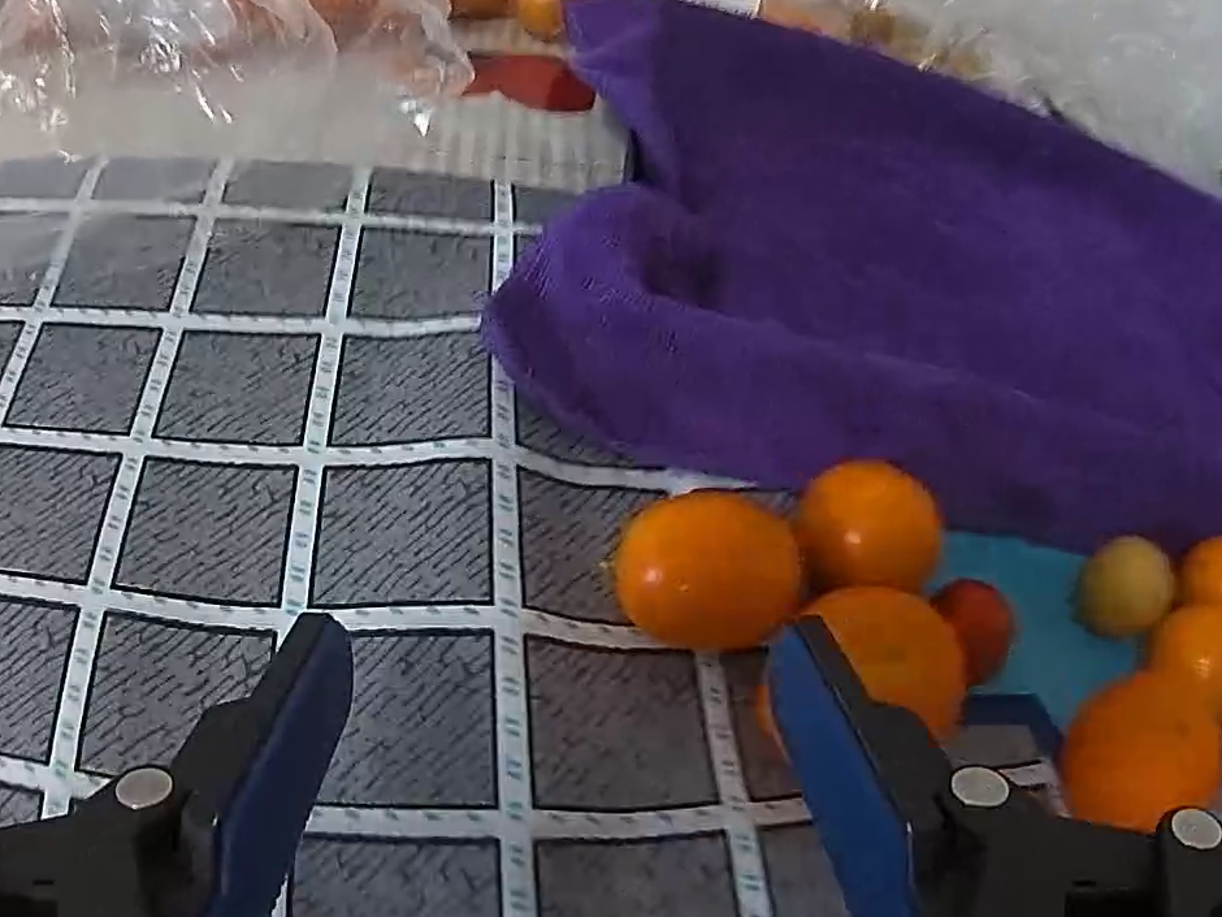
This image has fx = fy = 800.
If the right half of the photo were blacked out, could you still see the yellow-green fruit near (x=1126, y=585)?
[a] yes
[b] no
b
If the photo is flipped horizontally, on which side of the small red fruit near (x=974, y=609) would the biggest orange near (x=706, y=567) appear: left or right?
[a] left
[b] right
b
